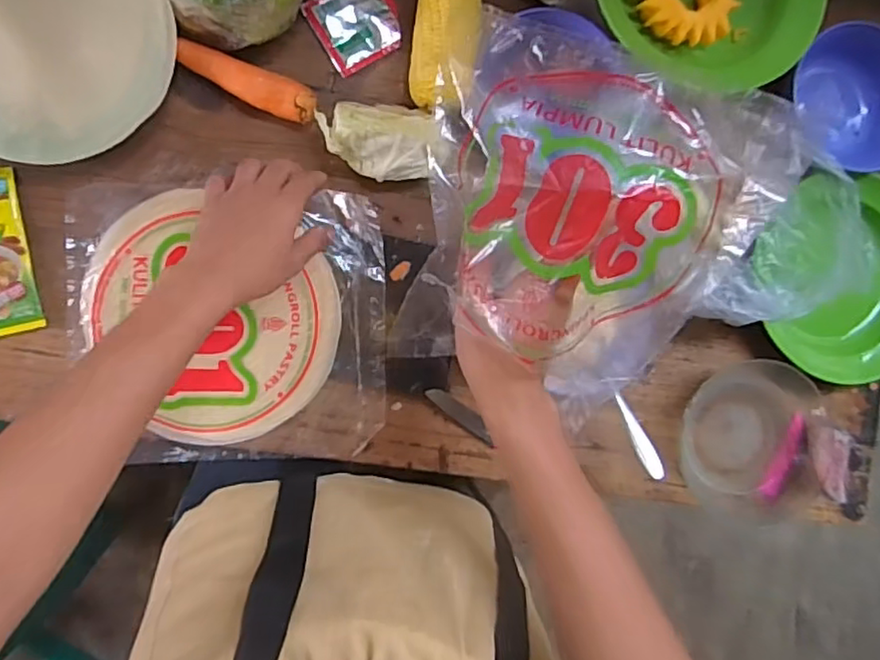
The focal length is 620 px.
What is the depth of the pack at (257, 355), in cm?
57.1
